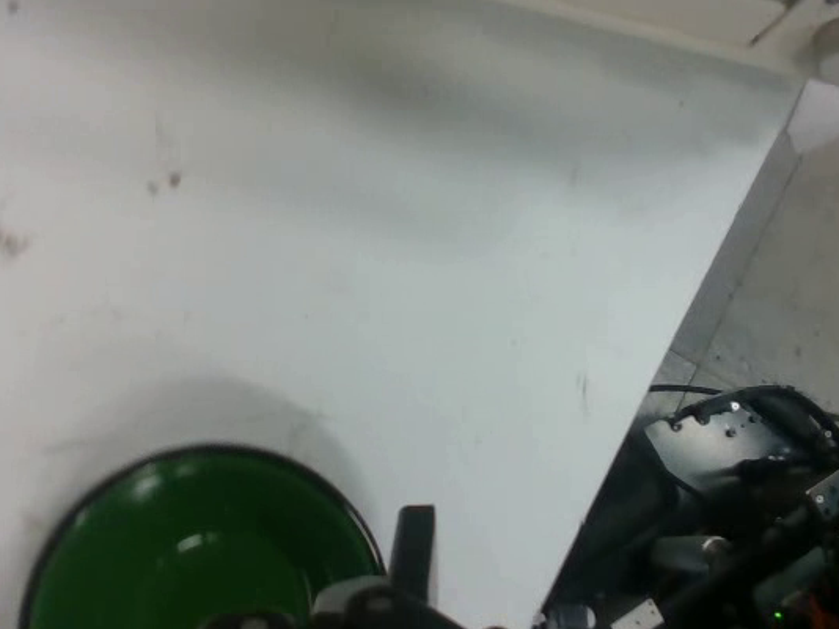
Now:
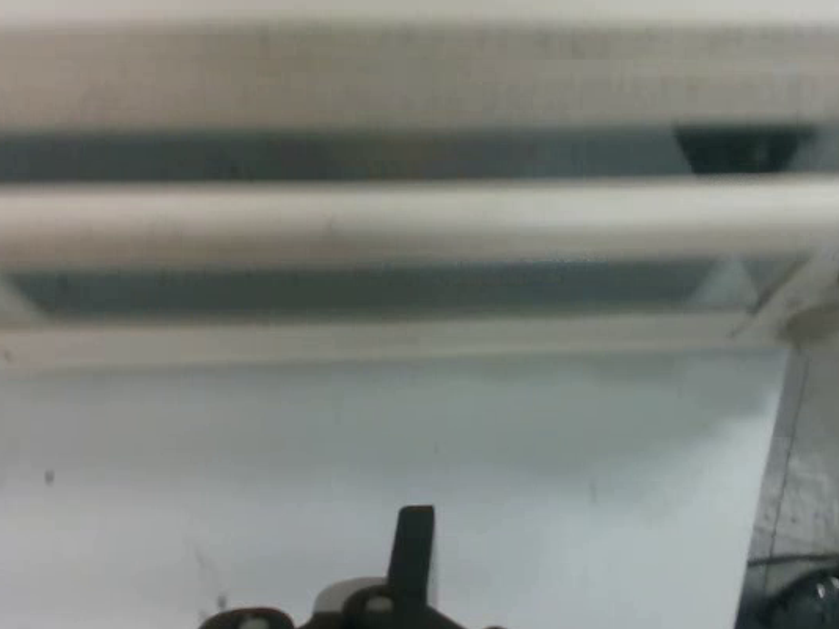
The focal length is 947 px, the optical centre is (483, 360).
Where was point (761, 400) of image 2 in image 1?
[759, 130]
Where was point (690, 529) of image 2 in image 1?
[659, 234]
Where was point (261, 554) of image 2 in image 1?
[224, 144]
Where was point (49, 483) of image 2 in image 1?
[12, 16]
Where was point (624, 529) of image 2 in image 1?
[595, 218]
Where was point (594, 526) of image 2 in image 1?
[567, 207]
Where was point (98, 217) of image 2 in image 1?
out of view
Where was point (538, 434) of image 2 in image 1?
[532, 105]
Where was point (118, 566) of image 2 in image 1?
[71, 116]
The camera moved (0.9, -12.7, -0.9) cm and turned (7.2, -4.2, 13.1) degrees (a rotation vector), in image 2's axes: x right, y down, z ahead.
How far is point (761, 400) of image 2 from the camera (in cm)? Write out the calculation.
In image 1: (759, 130)
Lens distortion: small
With the camera's turn undone = (759, 130) rotated by (-7.2, 4.2, -13.1) degrees = (781, 185)
Disparity in y = 185 - 400 = -215 px
Pixels from centre = 185 - 360 = -175 px
Depth = (focal length * move down - pixels from centre * move ahead) / disparity = (947 * (-12.7) - (-175) * (-0.9)) / (-215) = (-12026.9 - 157.5) / (-215) = -12184.4 / (-215) = 56.7 cm
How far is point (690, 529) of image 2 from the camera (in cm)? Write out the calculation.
In image 1: (659, 234)
Lens distortion: small
With the camera's turn undone = (659, 234) rotated by (-7.2, 4.2, -13.1) degrees = (709, 307)
Disparity in y = 307 - 529 = -222 px
Pixels from centre = 307 - 360 = -53 px
Depth = (focal length * move down - pixels from centre * move ahead) / disparity = (947 * (-12.7) - (-53) * (-0.9)) / (-222) = (-12026.9 - 47.7) / (-222) = -12074.6 / (-222) = 54.4 cm
